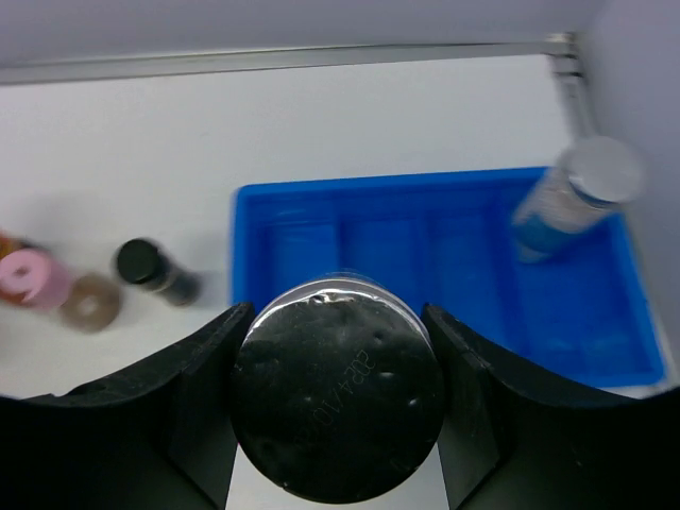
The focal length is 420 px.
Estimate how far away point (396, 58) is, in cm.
53.7
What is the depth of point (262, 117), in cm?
50.4
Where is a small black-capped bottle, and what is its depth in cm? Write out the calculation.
Location: (142, 265)
Endpoints: (149, 290), (167, 255)
Apparent span = sqrt((167 - 149)**2 + (290 - 255)**2) = 39 px
True span ~ 3.4 cm
Distance from the camera = focal length * true span / apparent span = 420 * 3.4 / 39 = 36.6 cm
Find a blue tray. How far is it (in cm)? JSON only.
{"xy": [428, 234], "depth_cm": 44.9}
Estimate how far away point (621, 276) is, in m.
0.35
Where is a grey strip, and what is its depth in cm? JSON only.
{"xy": [277, 58], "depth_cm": 53.7}
